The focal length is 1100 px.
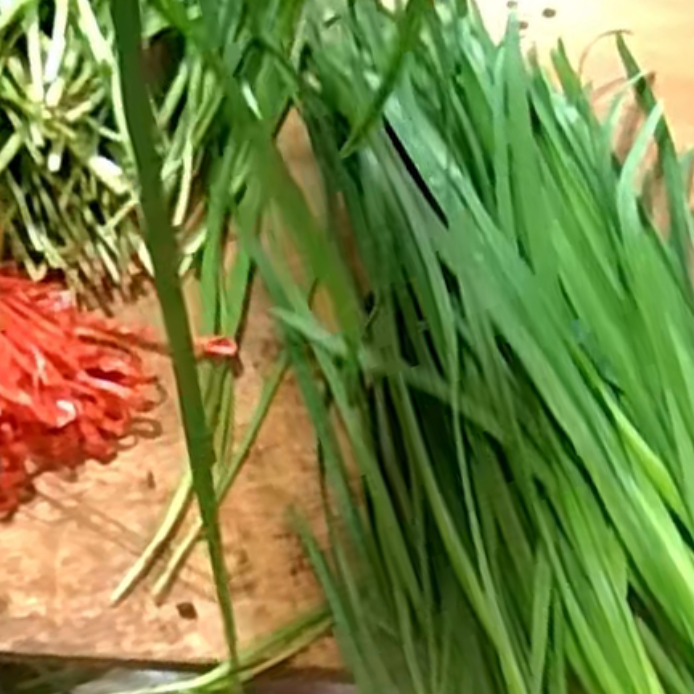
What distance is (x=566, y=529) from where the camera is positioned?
0.412 m

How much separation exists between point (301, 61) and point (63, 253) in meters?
0.178

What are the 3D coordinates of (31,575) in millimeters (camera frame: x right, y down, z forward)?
(-129, 94, 452)

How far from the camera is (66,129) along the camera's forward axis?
0.500 metres

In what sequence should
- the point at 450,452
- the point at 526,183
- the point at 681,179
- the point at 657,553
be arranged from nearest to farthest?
the point at 657,553 < the point at 450,452 < the point at 526,183 < the point at 681,179

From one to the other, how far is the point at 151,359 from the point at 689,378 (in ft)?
0.784

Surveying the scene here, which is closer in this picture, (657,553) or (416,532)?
(657,553)

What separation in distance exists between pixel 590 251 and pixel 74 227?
239mm

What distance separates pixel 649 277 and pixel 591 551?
147 millimetres

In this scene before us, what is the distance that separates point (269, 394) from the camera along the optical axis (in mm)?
503

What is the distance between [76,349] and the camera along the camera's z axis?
506 millimetres

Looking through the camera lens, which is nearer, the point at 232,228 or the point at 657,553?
the point at 657,553

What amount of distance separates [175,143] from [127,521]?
0.624 ft

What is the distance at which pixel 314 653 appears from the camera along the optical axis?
1.432ft

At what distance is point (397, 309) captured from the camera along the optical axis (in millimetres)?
478

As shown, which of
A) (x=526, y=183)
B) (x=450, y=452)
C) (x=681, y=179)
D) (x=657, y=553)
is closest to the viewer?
(x=657, y=553)

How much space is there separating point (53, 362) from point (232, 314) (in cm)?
9.0

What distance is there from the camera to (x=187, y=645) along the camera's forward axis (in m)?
0.439

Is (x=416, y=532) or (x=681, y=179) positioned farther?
(x=681, y=179)

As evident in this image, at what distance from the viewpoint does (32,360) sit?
0.477 m

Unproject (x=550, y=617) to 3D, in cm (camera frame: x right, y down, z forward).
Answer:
(7.5, 10.0, 39.7)

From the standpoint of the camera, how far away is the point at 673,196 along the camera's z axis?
571 millimetres

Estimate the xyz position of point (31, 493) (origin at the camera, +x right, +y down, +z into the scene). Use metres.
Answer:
(-0.133, 0.063, 0.471)
